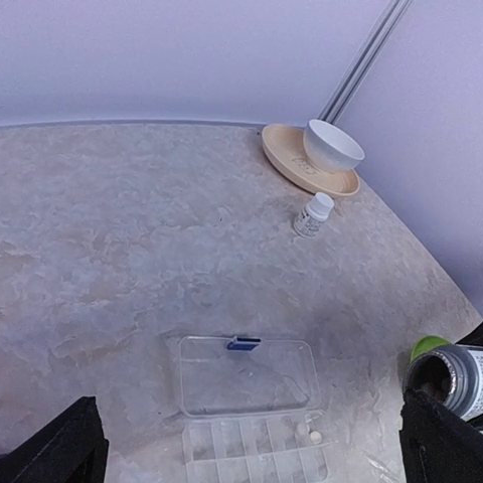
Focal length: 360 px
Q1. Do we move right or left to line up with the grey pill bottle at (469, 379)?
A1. right

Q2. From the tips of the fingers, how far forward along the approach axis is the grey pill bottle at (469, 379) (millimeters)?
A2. 54

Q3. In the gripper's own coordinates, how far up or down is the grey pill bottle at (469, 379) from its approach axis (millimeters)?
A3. down 60

